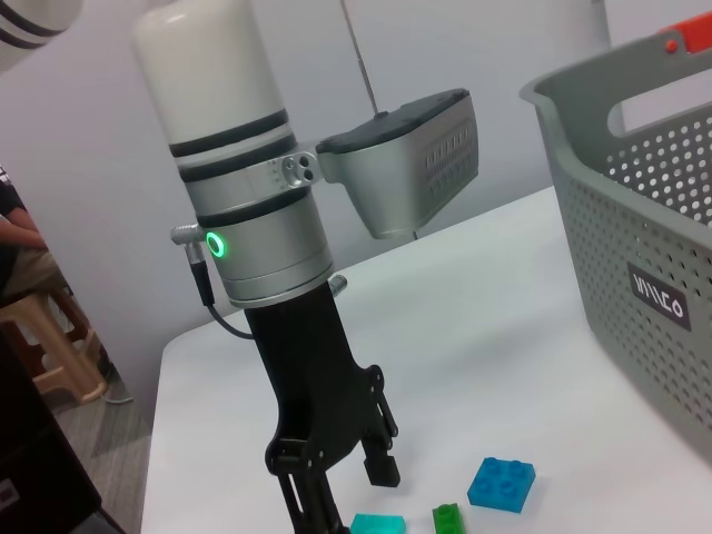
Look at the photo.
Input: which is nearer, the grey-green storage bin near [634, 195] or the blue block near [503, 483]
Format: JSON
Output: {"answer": "grey-green storage bin"}
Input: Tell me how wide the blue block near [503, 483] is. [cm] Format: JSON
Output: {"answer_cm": 3}
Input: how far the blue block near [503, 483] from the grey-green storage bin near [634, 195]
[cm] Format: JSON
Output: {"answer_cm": 18}
